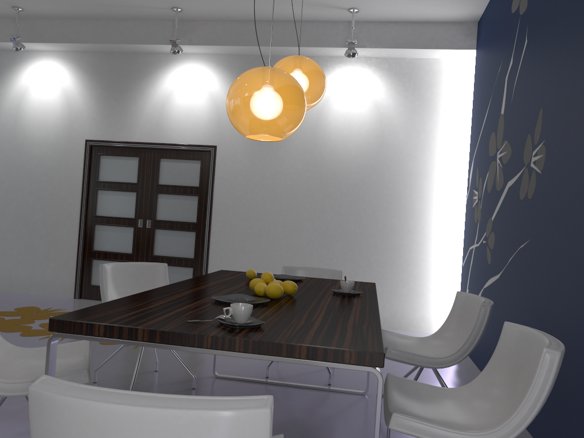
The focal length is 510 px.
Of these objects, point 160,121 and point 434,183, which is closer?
point 434,183

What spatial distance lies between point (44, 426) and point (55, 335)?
0.77 meters

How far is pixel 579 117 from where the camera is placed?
2608mm

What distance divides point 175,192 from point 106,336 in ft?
15.8

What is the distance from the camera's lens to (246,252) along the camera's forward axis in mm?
6199

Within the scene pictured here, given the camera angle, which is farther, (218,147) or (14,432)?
(218,147)

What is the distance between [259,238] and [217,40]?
7.90ft

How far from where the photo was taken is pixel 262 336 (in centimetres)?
165

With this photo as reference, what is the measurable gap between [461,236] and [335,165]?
5.51 feet

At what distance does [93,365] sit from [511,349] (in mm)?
2964

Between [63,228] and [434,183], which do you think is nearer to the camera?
[434,183]

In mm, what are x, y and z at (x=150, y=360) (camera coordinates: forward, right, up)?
(3998, -1120, -1120)

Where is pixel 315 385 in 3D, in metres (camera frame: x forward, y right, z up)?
(3.61, 0.17, -1.19)

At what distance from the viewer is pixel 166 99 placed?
21.0 ft

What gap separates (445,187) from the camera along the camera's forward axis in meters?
5.86

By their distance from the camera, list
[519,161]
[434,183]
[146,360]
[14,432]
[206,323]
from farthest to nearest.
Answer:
[434,183]
[146,360]
[519,161]
[14,432]
[206,323]

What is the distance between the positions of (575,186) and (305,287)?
156 centimetres

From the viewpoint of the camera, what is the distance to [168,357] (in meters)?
4.11

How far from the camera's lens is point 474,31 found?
5556 mm

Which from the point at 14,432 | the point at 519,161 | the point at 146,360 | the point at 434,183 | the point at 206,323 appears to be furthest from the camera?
the point at 434,183

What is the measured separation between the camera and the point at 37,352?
7.73ft

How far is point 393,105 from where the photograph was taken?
5969mm

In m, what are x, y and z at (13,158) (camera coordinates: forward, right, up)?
(6.69, -3.69, 0.80)
